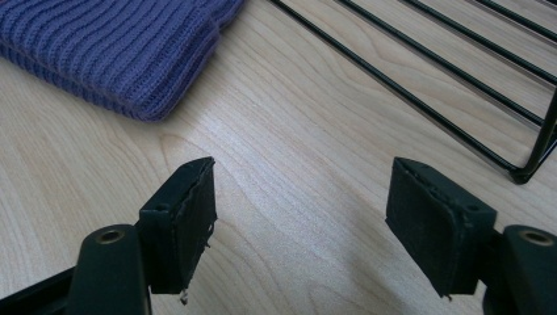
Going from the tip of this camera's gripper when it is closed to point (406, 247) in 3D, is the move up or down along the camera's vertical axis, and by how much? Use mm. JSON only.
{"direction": "down", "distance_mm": 20}

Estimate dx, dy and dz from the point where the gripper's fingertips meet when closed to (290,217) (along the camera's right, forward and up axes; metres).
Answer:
(-0.003, 0.012, -0.020)

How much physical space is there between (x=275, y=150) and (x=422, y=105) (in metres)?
0.079

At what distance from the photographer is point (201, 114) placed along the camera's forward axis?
0.148m

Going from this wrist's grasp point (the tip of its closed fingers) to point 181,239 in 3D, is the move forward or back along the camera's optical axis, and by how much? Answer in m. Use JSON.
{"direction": "back", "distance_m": 0.044}

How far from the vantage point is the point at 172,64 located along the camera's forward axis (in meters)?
0.133

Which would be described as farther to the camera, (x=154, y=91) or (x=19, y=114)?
(x=19, y=114)

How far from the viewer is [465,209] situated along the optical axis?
6.2cm

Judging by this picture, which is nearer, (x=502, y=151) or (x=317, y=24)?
(x=502, y=151)

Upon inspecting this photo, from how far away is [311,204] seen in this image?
127 mm

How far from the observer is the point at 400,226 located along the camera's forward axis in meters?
0.087

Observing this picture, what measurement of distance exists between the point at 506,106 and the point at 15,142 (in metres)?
0.251

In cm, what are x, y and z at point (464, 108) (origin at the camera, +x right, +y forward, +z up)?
(9.6, 14.6, 2.5)

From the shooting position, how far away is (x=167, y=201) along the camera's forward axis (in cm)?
6.9

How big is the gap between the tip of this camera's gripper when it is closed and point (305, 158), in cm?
2.5

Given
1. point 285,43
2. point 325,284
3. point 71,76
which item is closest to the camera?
point 325,284

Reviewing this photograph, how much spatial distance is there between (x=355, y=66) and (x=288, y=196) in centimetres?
8.5

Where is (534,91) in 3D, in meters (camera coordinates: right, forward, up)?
(0.135, 0.150, 0.035)

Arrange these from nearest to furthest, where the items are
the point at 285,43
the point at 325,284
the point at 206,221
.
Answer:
the point at 206,221
the point at 325,284
the point at 285,43

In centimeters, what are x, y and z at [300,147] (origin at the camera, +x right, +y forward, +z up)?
(1.1, 13.9, 0.5)

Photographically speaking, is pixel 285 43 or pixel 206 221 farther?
pixel 285 43

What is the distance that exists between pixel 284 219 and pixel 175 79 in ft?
0.274

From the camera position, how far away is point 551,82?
152 millimetres

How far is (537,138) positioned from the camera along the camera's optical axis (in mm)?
112

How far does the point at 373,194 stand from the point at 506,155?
0.068 metres

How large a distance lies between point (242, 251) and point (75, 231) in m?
0.074

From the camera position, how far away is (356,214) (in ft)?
0.407
